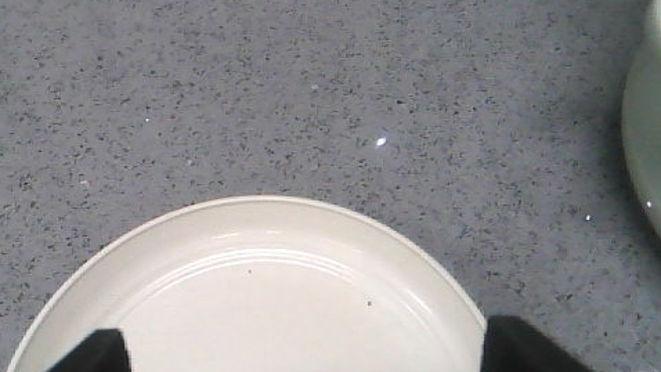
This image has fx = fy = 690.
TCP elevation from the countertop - 17cm
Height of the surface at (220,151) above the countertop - 0cm
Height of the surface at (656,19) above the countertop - 12cm
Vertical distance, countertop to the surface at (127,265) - 2cm
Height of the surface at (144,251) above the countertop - 2cm
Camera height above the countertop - 28cm
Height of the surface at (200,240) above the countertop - 2cm
